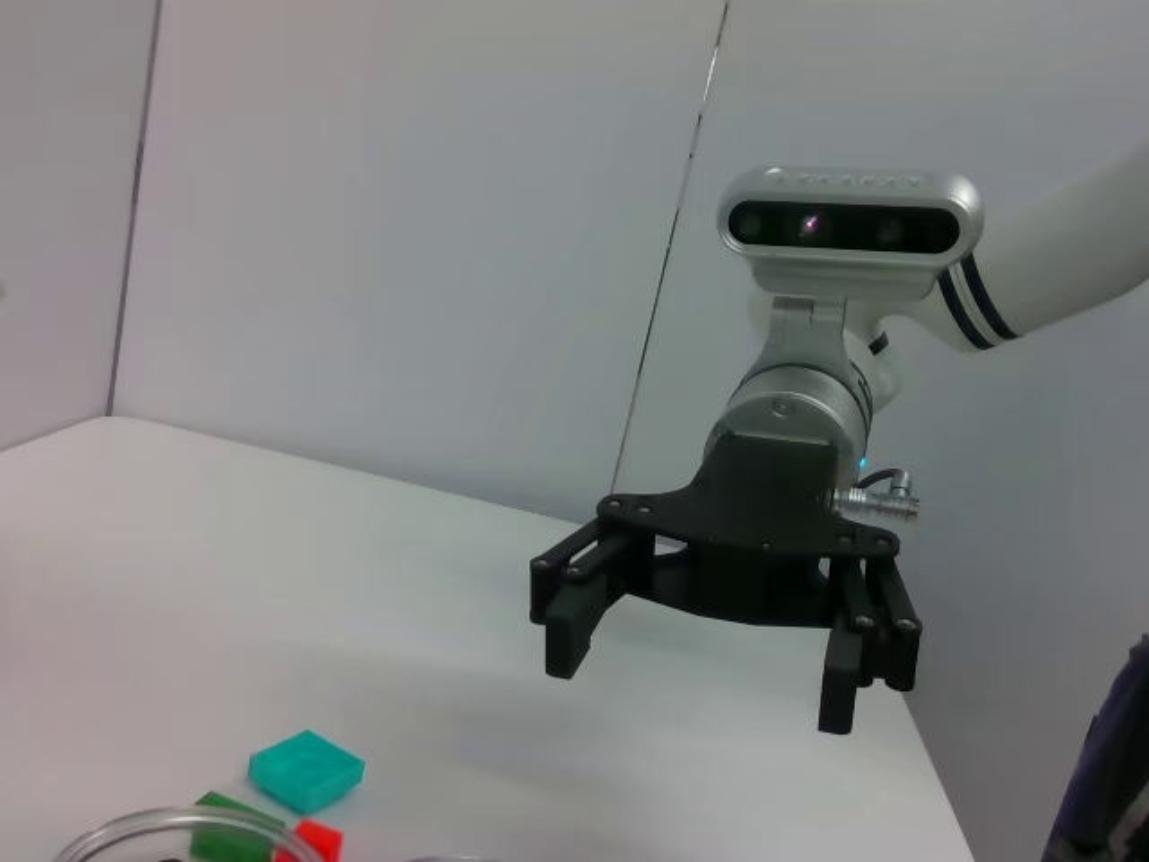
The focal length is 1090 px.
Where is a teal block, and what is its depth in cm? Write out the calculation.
Location: (306, 771)
Endpoints: (266, 748), (344, 796)
Apparent size = sqrt((344 - 266)**2 + (796 - 748)**2) = 92 px
True size ~ 3.6 cm
Depth = focal length * true size / apparent size = 1090 * 3.6 / 92 = 42.7 cm
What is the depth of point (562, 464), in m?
0.849
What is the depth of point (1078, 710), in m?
0.867
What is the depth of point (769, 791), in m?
0.507
